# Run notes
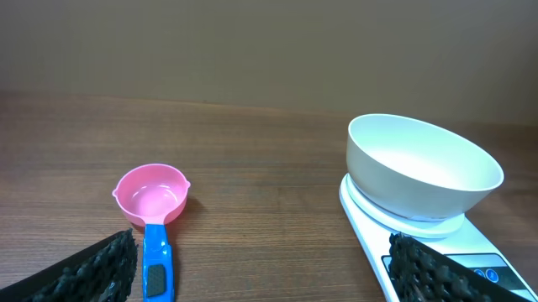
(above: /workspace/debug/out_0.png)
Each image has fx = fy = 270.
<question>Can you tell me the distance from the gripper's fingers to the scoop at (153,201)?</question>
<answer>Estimated at 26.3 centimetres.</answer>
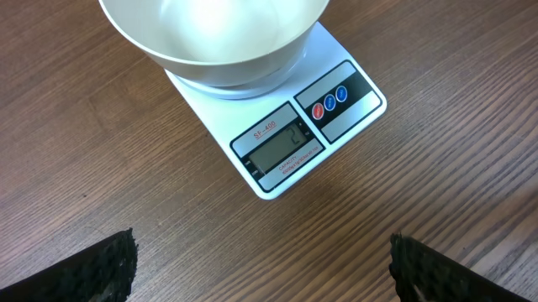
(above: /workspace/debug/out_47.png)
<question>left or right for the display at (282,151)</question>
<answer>right</answer>
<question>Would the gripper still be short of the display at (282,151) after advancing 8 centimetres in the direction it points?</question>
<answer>Yes</answer>
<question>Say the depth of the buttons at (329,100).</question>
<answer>25.3 centimetres from the camera.</answer>
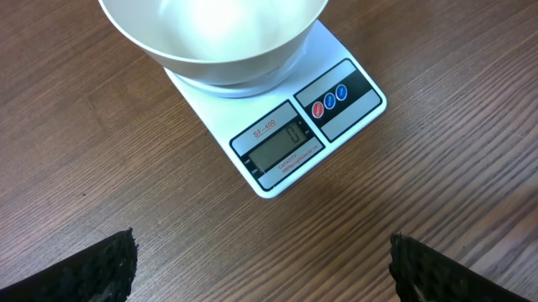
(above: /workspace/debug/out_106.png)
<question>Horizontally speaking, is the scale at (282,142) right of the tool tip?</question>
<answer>Yes</answer>
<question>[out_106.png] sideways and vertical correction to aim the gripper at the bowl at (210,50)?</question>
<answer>5.2 centimetres to the left and 4.7 centimetres up in the gripper's own frame.</answer>
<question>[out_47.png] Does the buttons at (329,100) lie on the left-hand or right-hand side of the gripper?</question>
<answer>Looks like right.</answer>
